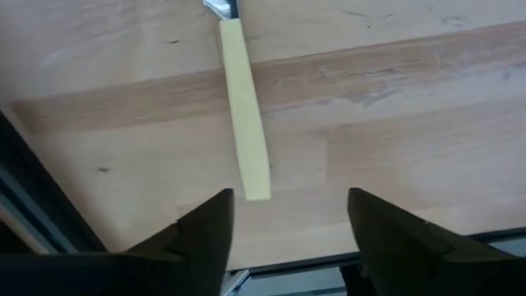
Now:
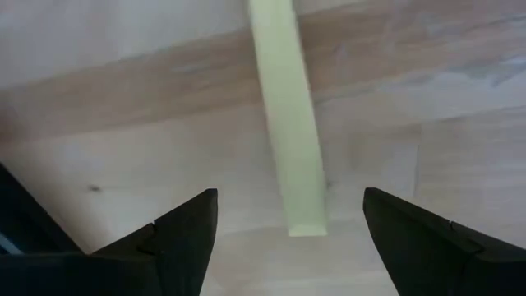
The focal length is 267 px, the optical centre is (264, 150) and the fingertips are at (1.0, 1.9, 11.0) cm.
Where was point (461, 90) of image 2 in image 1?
[348, 108]
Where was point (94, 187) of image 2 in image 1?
[103, 168]
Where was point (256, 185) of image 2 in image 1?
[219, 165]
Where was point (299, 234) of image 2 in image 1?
[252, 199]
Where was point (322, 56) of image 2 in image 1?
[266, 86]
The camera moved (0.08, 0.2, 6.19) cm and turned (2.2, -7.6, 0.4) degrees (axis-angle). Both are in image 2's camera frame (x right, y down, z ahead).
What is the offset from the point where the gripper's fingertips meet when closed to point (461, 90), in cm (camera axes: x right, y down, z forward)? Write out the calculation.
Same point in image 1: (348, 108)
Lens distortion: small
Without the rotation = (348, 108) rotated by (-2.2, 7.6, -0.4) degrees = (388, 116)
Parallax in x = 388 − 461 = -73 px
Pixels from centre = 388 − 264 = 124 px
Depth = (focal length × move right − pixels from centre × move ahead) / parallax = (267 × 0.08 − 124 × 6.19) / (-73) = (21.36 − 767.56) / (-73) = -746.2 / (-73) = 10.2 cm
Right of the camera = (x − centre x) × depth / focal length = (461 − 264) × 10.2 / 267 = 7.5 cm
Down from the camera = (y − centre y) × depth / focal length = (90 − 150) × 10.2 / 267 = -2.3 cm
Offset = (right, down, depth) − fingertips = (7.5, -2.3, 10.2) − (1.0, 1.9, 11.0) = (6.5, -4.2, -0.8) cm
Between the fingers? no
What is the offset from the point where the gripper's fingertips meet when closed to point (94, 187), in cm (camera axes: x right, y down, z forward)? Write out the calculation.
Same point in image 1: (103, 168)
Lens distortion: small
Without the rotation = (103, 168) rotated by (-2.2, 7.6, -0.4) degrees = (148, 178)
Parallax in x = 148 − 94 = 54 px
Pixels from centre = 148 − 264 = -116 px
Depth = (focal length × move right − pixels from centre × move ahead) / parallax = (267 × 0.08 − (-116) × 6.19) / 54 = (21.36 − (-718.04)) / 54 = 739.4 / 54 = 13.7 cm
Right of the camera ≈ -8.9 cm
Down from the camera ≈ 1.9 cm
Offset = (right, down, depth) − fingertips = (-8.9, 1.9, 13.7) − (1.0, 1.9, 11.0) = (-9.9, 0.0, 2.7) cm
Between the fingers? no
